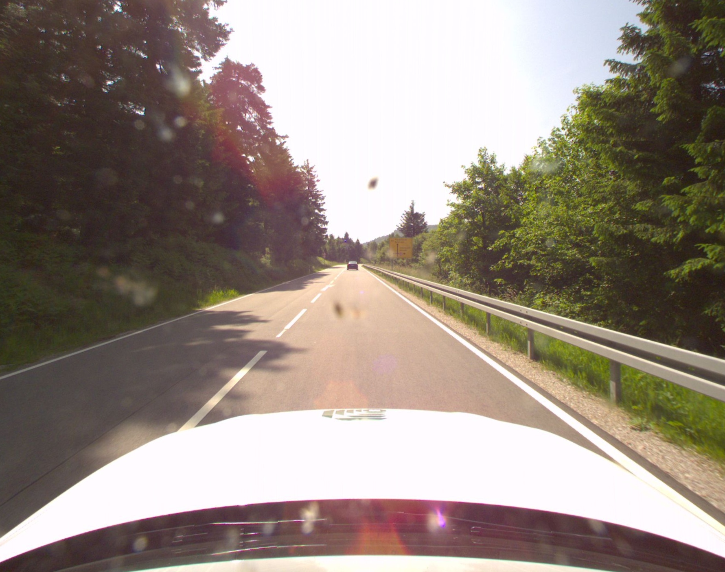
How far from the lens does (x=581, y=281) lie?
19.0 metres

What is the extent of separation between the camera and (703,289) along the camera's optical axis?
1111 cm

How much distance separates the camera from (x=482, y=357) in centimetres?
616

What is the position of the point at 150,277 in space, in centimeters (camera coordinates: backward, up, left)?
(-1663, 40, 916)

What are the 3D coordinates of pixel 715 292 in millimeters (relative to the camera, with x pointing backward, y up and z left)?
(-10565, -137, -9052)

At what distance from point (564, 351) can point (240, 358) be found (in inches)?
190

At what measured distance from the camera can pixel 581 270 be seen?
55.6 ft

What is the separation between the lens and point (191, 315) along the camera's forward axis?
11.8 meters

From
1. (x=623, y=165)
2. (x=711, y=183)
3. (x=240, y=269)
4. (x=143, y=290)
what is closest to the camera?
(x=711, y=183)

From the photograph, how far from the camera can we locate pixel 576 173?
16626mm

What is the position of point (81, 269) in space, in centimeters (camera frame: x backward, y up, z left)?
(-1353, 58, 996)

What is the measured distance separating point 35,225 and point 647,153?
2397 cm

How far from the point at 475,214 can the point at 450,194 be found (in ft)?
7.36

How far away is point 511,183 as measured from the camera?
23.2m

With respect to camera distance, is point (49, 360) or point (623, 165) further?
point (623, 165)

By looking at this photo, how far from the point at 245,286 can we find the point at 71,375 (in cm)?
1799

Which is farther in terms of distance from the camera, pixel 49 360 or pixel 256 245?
pixel 256 245

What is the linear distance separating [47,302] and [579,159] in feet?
67.0

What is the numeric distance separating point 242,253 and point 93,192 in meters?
17.7

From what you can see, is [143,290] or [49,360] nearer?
[49,360]

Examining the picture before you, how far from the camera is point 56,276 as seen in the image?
12169mm

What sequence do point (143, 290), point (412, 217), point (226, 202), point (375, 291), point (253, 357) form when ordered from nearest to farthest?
point (253, 357) → point (143, 290) → point (375, 291) → point (226, 202) → point (412, 217)

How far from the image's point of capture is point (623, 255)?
12642 mm
